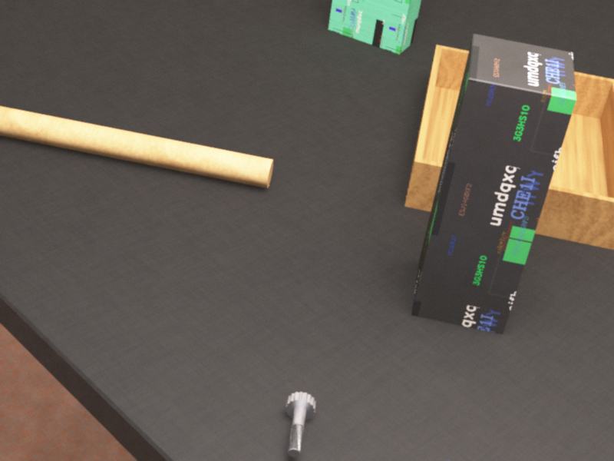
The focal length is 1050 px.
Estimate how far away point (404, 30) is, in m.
1.13
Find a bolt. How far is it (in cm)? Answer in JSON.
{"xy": [299, 413], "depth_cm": 67.1}
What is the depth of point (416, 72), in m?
1.11
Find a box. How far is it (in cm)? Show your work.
Location: (493, 180)
Endpoints: (463, 325), (529, 44)
Span in the image = sqrt((529 - 463)**2 + (325 - 44)**2) = 289 px
Real span ~ 21.0 cm
Distance from the camera = focal length * real span / span in the image = 1050 * 21.0 / 289 = 76.3 cm
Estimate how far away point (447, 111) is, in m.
1.04
